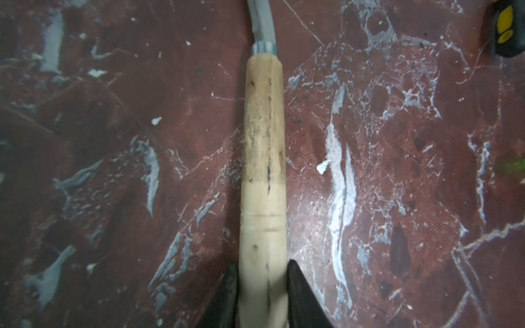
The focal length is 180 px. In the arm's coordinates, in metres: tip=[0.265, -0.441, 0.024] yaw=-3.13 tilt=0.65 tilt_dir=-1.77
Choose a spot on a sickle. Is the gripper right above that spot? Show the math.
Sickle: pixel (262, 159)
Where the gripper would land: (262, 267)
Gap right in the image ~ -0.001 m
Gap up in the image ~ 0.051 m
Image right, in the arm's axes = (cos(yaw), sin(yaw)) = (cos(-3.13), sin(-3.13)) = (-1.000, -0.012)
Image up, in the arm's axes = (-sin(yaw), cos(yaw)) = (0.012, -1.000)
Move = gap right * image right + gap up * image up = -0.001 * (-1.000, -0.012) + 0.051 * (0.012, -1.000) = (0.002, -0.051) m
Goal = tip + move = (0.265, -0.441) + (0.002, -0.051) = (0.267, -0.492) m
Distance to move = sqrt(0.002**2 + (-0.051)**2) = 0.051 m
Lined up (within 0.02 m)? 0.051 >= 0.02, so no
